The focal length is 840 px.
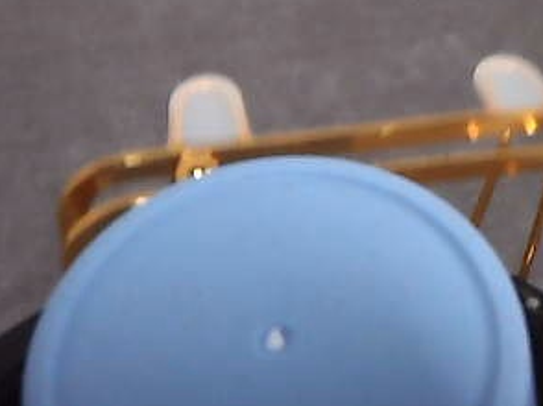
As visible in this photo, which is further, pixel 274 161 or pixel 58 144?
pixel 58 144

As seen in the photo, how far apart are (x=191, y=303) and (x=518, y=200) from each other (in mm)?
345

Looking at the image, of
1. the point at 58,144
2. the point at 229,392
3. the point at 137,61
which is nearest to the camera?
the point at 229,392

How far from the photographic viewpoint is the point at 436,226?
9.9 cm

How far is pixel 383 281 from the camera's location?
0.096 m

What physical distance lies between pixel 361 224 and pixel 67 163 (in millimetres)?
341

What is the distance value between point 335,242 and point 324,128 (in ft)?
1.153

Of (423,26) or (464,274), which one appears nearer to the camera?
(464,274)

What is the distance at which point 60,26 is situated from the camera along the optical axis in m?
0.506

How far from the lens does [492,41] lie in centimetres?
50.9

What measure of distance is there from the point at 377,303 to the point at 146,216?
0.031 meters

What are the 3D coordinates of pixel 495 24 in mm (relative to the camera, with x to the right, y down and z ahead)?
(143, -113, 522)

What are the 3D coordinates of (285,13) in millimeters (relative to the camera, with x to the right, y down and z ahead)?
(9, -120, 524)

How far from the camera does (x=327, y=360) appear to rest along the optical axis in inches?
3.59

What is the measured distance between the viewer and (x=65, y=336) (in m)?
0.096

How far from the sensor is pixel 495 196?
417 mm

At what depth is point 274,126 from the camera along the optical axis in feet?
1.470
